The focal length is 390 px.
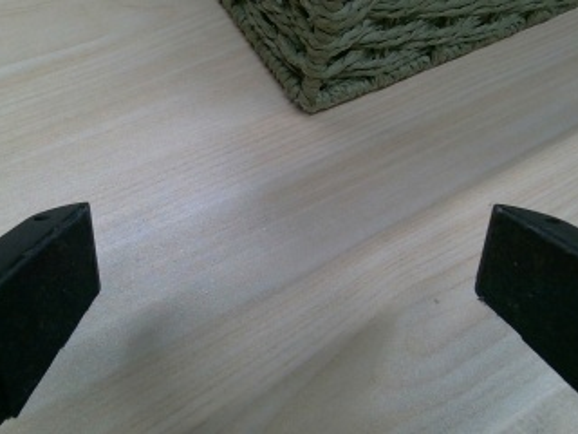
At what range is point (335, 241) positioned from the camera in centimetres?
13.0

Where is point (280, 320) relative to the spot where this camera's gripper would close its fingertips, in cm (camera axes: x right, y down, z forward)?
(-0.4, 2.9, 0.4)

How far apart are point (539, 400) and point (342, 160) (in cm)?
9.4

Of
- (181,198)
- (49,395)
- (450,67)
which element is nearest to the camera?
(49,395)

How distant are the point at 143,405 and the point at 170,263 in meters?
0.040

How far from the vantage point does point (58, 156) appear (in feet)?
0.425

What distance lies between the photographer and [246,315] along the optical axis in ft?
0.380

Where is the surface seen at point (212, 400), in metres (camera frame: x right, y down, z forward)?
(-0.021, 0.050, 0.105)

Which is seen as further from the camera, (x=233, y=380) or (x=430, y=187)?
(x=430, y=187)

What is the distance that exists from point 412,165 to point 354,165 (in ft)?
0.071

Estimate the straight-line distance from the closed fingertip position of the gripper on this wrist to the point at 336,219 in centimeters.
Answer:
2.6

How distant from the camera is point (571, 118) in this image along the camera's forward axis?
0.551 feet

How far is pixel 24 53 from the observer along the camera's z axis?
0.147m

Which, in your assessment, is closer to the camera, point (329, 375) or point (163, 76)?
point (329, 375)

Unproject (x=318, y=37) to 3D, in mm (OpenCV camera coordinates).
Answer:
(8, -52, 114)

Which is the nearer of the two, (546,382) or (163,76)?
(546,382)

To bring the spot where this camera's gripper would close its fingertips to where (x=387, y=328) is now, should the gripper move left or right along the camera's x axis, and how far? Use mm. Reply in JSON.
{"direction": "right", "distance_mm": 28}

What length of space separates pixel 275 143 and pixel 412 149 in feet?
0.168

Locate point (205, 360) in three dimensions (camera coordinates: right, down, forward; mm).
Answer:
(-24, 40, 109)

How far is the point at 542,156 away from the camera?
157mm

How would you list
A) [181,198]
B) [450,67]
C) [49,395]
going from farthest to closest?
[450,67] → [181,198] → [49,395]

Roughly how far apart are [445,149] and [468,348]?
2.83 inches

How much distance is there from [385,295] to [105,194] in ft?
0.317

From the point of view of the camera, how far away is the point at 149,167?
13.4cm

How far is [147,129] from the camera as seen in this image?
0.141 meters

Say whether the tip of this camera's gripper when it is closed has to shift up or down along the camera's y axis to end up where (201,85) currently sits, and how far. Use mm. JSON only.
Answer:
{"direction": "up", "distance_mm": 54}

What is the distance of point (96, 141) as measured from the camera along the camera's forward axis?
0.135 meters
